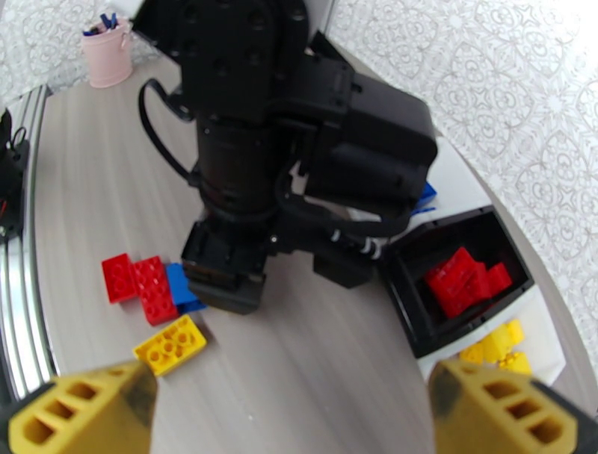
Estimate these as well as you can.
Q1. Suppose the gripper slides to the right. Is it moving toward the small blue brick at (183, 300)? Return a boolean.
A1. false

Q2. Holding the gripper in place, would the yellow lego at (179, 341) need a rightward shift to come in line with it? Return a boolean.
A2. true

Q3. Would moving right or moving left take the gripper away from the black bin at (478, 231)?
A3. left

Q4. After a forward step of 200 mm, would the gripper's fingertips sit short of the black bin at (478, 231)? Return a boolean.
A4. true

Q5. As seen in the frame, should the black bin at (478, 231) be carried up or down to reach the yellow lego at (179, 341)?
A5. down

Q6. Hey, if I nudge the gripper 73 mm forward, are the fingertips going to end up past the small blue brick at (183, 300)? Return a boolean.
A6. false

